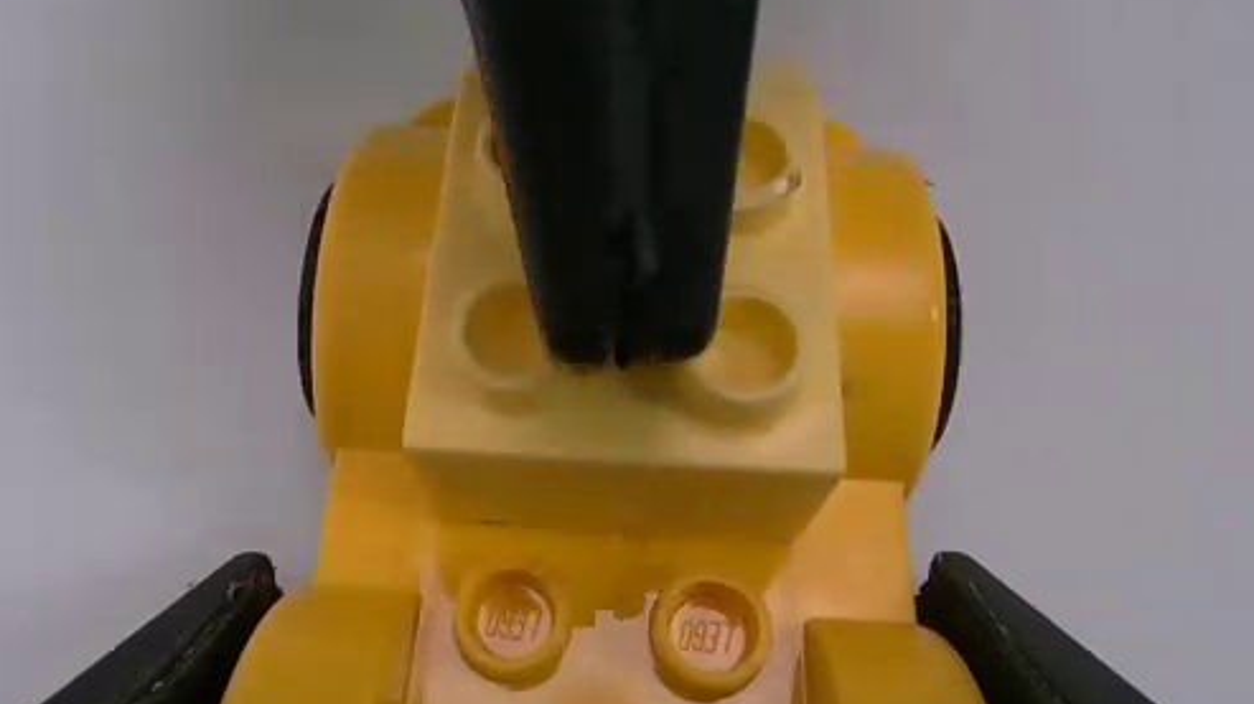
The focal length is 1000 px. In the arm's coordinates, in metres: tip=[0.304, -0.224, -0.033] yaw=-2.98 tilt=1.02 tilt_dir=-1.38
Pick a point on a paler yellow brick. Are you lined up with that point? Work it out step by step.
Paler yellow brick: at (627, 453)
Where the gripper would land, going straight down: (589, 613)
Error right in the picture ≈ 0.005 m
Error up in the picture ≈ 0.005 m
Picture right, in the arm's axes = (cos(yaw), sin(yaw)) = (cos(-2.98), sin(-2.98)) = (-0.987, -0.161)
Picture up, in the arm's axes = (-sin(yaw), cos(yaw)) = (0.161, -0.987)
Move = error right × picture right + error up × picture up = 0.005 × (-0.987, -0.161) + 0.005 × (0.161, -0.987) = (-0.004, -0.006) m
Goal = tip + move = (0.304, -0.224) + (-0.004, -0.006) = (0.300, -0.230) m
Distance to move = √((-0.004)² + (-0.006)²) = 0.007 m
Lined up (within 0.02 m)? 0.007 < 0.02, so yes
